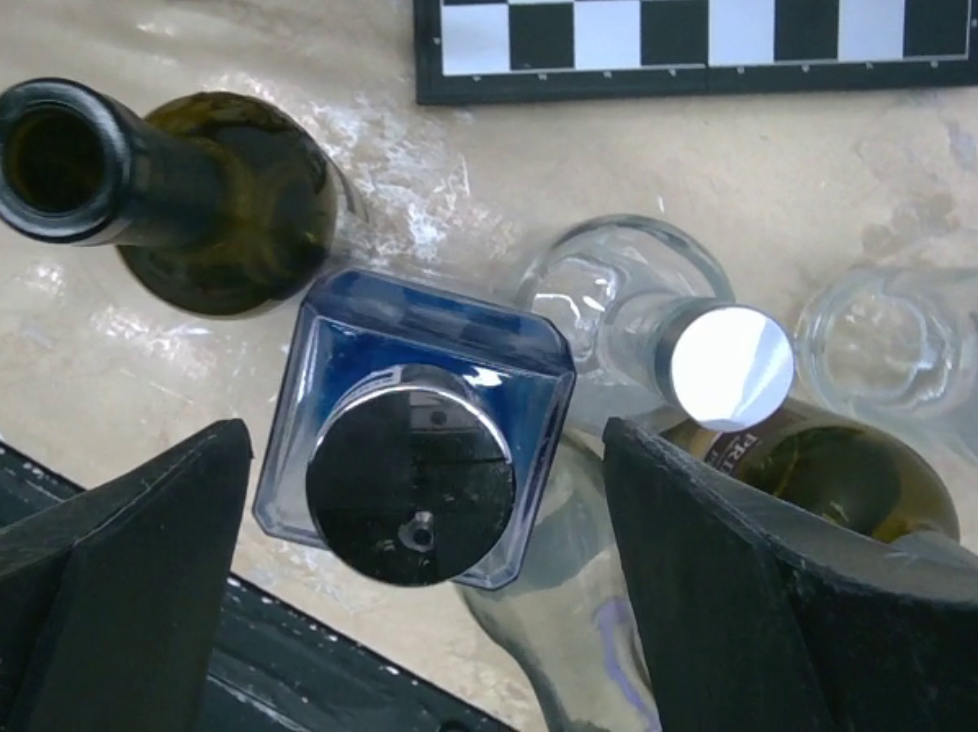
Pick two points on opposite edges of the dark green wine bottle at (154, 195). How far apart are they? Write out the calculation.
Real span ≈ 5.7 cm
Edge pixels: (124, 262), (203, 93)
Apparent span = √((203 - 124)² + (262 - 93)²) = 187 px
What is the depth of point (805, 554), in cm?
7.6
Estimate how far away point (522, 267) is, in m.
0.417
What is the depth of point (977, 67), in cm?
38.4
